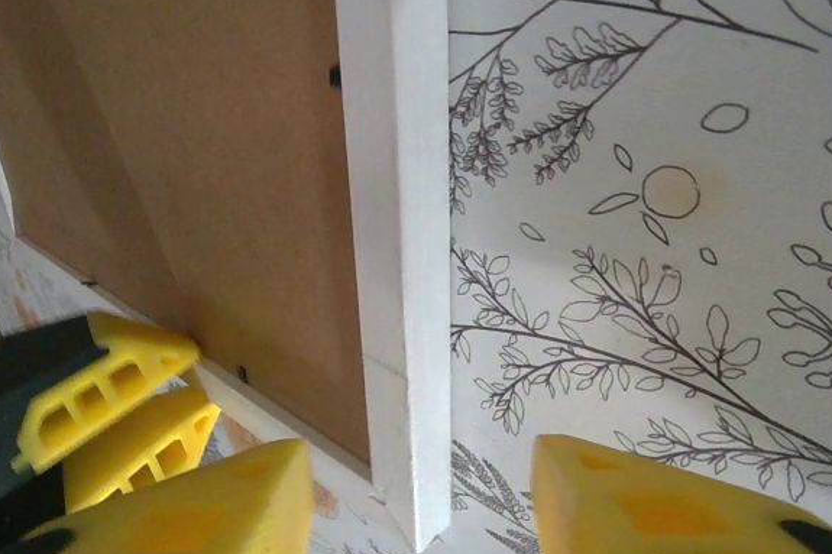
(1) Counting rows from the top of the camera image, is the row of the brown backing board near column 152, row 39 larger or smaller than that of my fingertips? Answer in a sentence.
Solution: The row number is smaller for the brown backing board near column 152, row 39.
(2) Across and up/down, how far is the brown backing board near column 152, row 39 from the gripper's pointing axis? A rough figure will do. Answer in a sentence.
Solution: It's 8 cm to the left and 6 cm up in the gripper's frame.
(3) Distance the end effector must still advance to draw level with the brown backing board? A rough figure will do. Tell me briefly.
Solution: Around 10 cm to go.
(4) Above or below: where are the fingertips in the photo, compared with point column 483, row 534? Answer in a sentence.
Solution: The fingertips appear above point column 483, row 534 in the photo.
